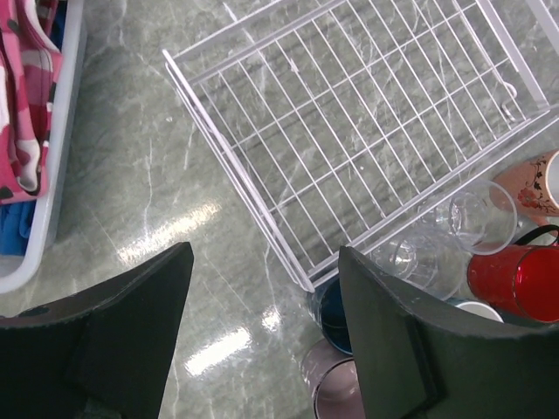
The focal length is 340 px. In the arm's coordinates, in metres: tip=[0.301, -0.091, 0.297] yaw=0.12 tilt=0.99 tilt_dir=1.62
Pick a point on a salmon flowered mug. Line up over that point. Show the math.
Salmon flowered mug: pixel (530, 181)
Going straight down, the gripper lands at: (247, 248)
Gap right in the image ≈ 0.335 m
Gap up in the image ≈ 0.087 m
Image right, in the arm's axes = (cos(yaw), sin(yaw)) = (cos(0.12), sin(0.12)) = (0.993, 0.120)
Image up, in the arm's axes = (-sin(yaw), cos(yaw)) = (-0.120, 0.993)
Move = gap right × image right + gap up × image up = 0.335 × (0.993, 0.120) + 0.087 × (-0.120, 0.993) = (0.322, 0.127) m
New position = tip + move = (0.301, -0.091) + (0.322, 0.127) = (0.623, 0.036) m
Distance to move = √(0.322² + 0.127²) = 0.346 m
Already lined up (within 0.02 m)? 0.346 ≥ 0.02, so no
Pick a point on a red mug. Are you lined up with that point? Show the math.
Red mug: pixel (513, 288)
Going straight down, the gripper lands at: (247, 248)
Gap right in the image ≈ 0.298 m
Gap up in the image ≈ -0.040 m
Image right, in the arm's axes = (cos(yaw), sin(yaw)) = (cos(0.12), sin(0.12)) = (0.993, 0.120)
Image up, in the arm's axes = (-sin(yaw), cos(yaw)) = (-0.120, 0.993)
Move = gap right × image right + gap up × image up = 0.298 × (0.993, 0.120) + (-0.040) × (-0.120, 0.993) = (0.301, -0.004) m
New position = tip + move = (0.301, -0.091) + (0.301, -0.004) = (0.602, -0.095) m
Distance to move = √(0.301² + (-0.004)²) = 0.301 m
Lined up (within 0.02 m)? 0.301 ≥ 0.02, so no
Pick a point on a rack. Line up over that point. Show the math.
Rack: pixel (341, 111)
Going straight down, the gripper lands at: (247, 248)
Gap right in the image ≈ 0.120 m
Gap up in the image ≈ 0.185 m
Image right, in the arm's axes = (cos(yaw), sin(yaw)) = (cos(0.12), sin(0.12)) = (0.993, 0.120)
Image up, in the arm's axes = (-sin(yaw), cos(yaw)) = (-0.120, 0.993)
Move = gap right × image right + gap up × image up = 0.120 × (0.993, 0.120) + 0.185 × (-0.120, 0.993) = (0.097, 0.198) m
New position = tip + move = (0.301, -0.091) + (0.097, 0.198) = (0.398, 0.107) m
Distance to move = √(0.097² + 0.198²) = 0.220 m
Already lined up (within 0.02 m)? 0.220 ≥ 0.02, so no
